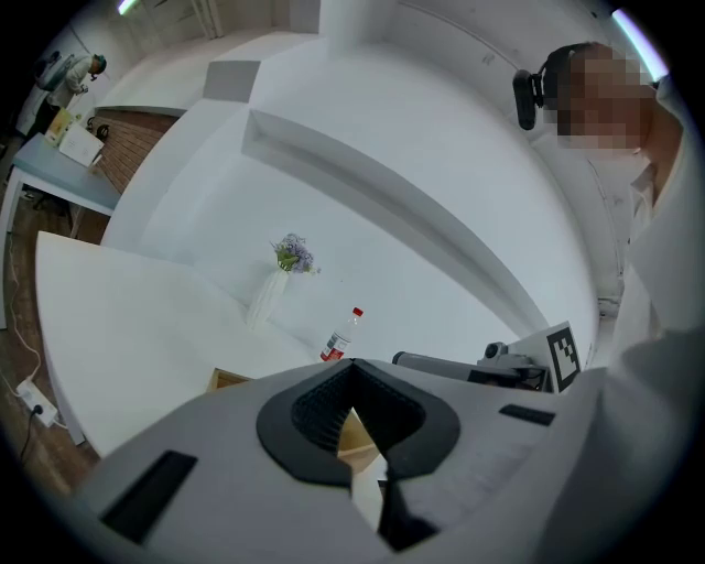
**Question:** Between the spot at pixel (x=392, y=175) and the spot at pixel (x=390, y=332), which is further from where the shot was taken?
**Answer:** the spot at pixel (x=390, y=332)

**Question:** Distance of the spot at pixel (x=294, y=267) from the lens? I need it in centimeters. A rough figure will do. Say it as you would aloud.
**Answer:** forty-nine centimetres

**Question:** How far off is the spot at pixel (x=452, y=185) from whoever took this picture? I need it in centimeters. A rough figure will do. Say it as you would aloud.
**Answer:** fifty-eight centimetres

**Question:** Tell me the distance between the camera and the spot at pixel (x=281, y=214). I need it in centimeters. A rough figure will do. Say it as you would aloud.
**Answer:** sixty-three centimetres

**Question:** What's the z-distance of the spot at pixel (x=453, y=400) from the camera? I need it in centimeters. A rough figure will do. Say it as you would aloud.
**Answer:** five centimetres

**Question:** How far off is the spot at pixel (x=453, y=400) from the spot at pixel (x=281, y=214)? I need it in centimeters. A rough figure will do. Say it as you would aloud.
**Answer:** seventy-three centimetres

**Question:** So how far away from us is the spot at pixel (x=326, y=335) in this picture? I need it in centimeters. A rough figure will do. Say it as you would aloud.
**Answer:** sixty-four centimetres

